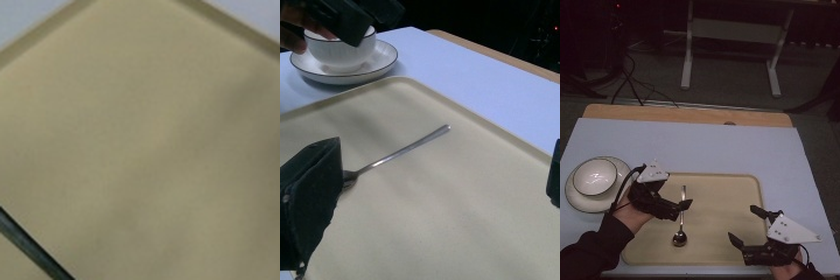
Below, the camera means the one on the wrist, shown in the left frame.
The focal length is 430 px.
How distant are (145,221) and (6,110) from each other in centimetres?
10.5

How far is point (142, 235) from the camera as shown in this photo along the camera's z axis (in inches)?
9.25

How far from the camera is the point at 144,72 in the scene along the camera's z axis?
30.1 centimetres

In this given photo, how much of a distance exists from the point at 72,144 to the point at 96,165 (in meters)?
0.020

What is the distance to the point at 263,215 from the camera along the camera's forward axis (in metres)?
0.261

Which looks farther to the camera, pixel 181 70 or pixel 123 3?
pixel 123 3

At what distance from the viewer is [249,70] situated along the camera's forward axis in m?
0.328

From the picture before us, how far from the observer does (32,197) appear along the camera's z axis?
22.9 centimetres

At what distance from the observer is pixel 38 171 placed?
0.783 ft

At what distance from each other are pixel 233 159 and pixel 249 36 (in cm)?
11.6

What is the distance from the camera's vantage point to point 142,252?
0.229 metres

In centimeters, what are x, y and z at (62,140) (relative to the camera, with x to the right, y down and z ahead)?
(-4.6, 0.0, 25.4)

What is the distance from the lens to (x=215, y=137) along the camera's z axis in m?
0.285

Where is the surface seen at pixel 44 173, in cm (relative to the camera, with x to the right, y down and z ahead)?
(-5.4, 1.9, 23.9)

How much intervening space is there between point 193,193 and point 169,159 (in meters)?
0.024

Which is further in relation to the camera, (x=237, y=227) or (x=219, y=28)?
(x=219, y=28)

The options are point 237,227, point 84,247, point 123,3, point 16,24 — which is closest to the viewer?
point 84,247

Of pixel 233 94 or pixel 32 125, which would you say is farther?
pixel 233 94

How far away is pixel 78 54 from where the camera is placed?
295mm

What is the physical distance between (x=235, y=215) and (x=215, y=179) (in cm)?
2.3

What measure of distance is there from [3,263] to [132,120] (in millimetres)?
116

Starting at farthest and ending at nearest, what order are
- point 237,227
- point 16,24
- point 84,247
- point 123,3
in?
point 123,3 → point 16,24 → point 237,227 → point 84,247

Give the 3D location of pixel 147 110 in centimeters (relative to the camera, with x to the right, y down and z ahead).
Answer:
(0.4, -2.0, 28.3)
